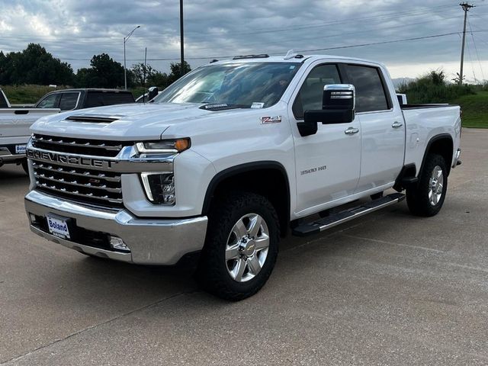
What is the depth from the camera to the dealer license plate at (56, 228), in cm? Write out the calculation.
Edge pixels: (46, 216), (69, 238)
True span parallel to the image plane ~ 24.9 cm
Apparent span = sqrt((69 - 46)**2 + (238 - 216)**2) = 32 px
Focal length ~ 500 px
Distance = focal length * true span / apparent span = 500 * 24.9 / 32 = 389.1 cm
